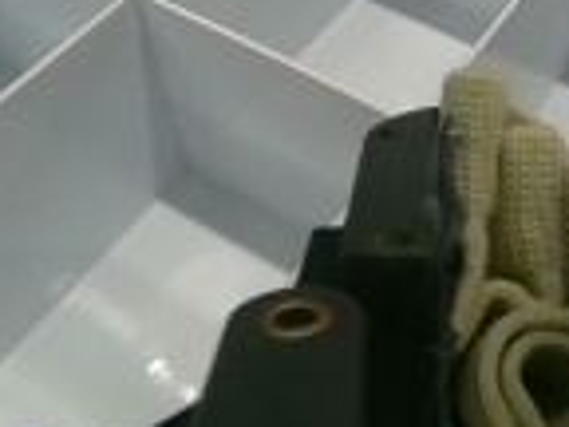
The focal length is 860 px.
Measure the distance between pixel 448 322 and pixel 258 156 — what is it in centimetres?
10.1

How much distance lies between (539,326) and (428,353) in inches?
0.70

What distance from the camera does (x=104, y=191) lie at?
18.6 centimetres

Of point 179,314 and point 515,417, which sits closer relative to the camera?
point 515,417

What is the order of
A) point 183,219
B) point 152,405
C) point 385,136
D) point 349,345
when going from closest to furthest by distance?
point 349,345
point 385,136
point 152,405
point 183,219

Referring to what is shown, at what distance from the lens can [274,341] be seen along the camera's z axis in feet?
0.225

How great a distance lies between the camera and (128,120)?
18.0 centimetres

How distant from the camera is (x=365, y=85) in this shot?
21.8cm

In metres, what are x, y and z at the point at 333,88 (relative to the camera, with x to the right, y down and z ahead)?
(0.009, -0.021, 0.145)

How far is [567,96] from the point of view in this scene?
207mm

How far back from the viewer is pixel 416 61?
22.1cm

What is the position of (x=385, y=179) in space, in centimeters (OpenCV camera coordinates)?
(1.0, -0.3, 8.7)

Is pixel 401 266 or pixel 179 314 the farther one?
pixel 179 314

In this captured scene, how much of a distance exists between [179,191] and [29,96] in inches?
2.10

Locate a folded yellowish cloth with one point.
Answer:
[515,330]

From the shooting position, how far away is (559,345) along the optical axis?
0.087m

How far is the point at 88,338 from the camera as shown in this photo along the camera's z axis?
0.613 feet
